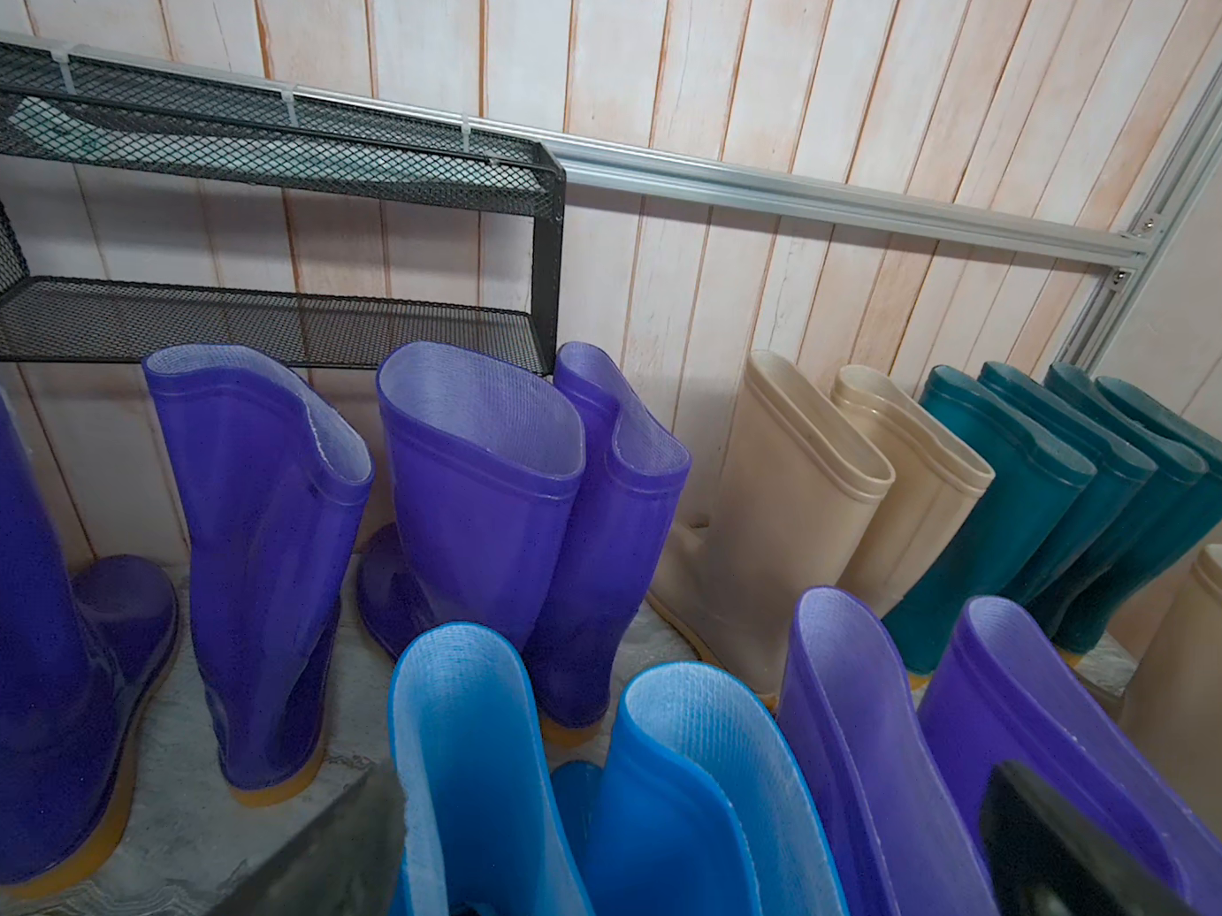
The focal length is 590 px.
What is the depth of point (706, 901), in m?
0.205
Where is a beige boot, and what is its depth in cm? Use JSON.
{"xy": [805, 478], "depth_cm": 40.5}
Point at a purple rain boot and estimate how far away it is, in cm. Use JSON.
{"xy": [634, 456], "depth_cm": 33.3}
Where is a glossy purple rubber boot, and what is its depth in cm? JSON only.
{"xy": [10, 659], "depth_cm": 29.3}
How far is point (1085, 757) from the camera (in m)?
0.228
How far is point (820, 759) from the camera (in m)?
0.225
